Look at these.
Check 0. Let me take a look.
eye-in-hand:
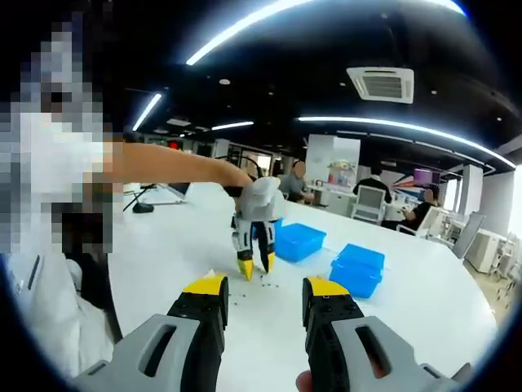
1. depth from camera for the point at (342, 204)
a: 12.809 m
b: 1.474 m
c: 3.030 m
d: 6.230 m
c
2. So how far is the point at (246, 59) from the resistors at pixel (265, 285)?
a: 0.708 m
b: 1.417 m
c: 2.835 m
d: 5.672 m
c
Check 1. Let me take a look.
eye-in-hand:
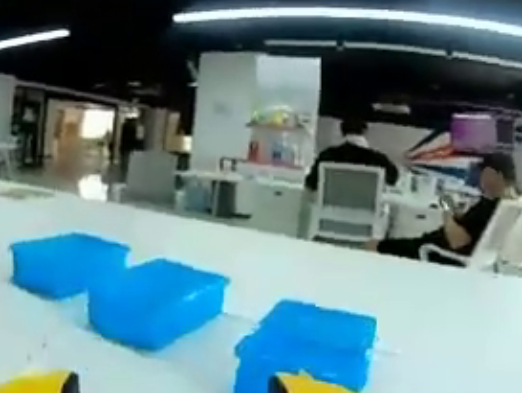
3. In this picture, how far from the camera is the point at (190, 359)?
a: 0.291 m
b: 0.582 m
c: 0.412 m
c
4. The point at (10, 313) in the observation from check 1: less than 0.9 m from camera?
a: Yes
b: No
a
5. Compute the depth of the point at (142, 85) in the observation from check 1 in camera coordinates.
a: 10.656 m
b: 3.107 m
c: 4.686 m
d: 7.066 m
c
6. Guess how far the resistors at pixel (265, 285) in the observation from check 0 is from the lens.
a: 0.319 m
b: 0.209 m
a
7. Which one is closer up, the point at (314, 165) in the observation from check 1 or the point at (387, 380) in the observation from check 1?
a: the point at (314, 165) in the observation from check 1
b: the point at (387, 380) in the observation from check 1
b
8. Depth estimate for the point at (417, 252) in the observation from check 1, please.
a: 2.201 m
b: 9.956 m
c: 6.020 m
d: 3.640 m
a
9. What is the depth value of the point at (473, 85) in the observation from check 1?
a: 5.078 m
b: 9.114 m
a
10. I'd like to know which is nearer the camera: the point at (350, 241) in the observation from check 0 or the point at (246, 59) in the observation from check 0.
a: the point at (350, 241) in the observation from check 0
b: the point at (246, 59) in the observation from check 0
a
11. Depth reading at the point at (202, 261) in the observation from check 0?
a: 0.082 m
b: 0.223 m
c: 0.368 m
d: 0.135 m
c
